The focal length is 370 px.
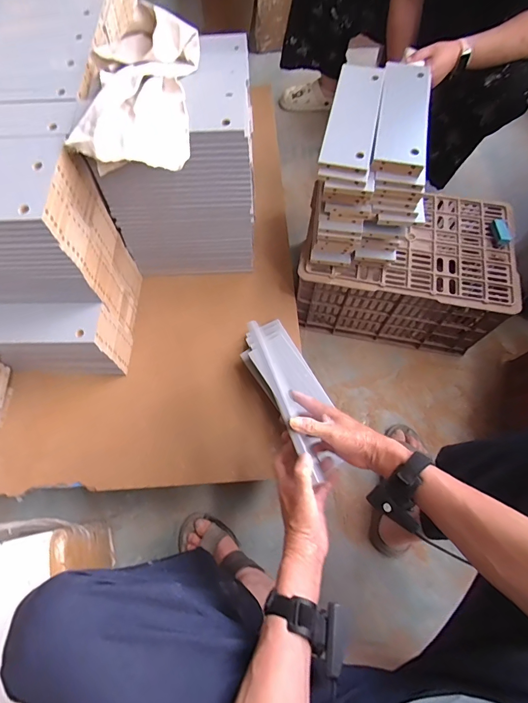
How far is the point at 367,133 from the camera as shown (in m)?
0.615

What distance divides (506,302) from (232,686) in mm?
763

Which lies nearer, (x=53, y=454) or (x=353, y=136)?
(x=353, y=136)

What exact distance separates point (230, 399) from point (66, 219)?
0.432 metres

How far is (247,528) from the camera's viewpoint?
815 millimetres

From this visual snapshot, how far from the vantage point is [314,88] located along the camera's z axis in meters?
1.199

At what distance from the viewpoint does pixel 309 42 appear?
1.043 meters

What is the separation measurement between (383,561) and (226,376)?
1.627 ft

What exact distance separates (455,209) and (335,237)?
0.343 m

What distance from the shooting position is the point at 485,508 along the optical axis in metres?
0.437

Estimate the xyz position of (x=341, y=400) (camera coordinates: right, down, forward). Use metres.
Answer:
(0.192, 0.121, 0.933)

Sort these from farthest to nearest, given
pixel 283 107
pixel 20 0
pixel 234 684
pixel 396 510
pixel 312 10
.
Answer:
1. pixel 283 107
2. pixel 312 10
3. pixel 20 0
4. pixel 396 510
5. pixel 234 684

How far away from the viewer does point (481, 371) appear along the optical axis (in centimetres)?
93.4

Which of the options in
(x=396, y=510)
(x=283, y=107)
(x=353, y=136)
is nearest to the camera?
(x=396, y=510)

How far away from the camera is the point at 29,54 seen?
2.055 ft

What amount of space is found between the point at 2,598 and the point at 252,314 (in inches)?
25.55

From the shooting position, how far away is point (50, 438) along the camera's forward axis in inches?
29.38

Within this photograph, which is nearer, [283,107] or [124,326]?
[124,326]

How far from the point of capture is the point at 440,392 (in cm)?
92.3

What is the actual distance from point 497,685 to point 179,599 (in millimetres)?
346

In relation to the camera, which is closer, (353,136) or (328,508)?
(353,136)

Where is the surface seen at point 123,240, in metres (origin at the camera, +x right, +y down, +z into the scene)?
(-0.295, -0.234, 0.769)

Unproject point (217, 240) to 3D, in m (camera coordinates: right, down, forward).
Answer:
(-0.100, -0.241, 0.793)
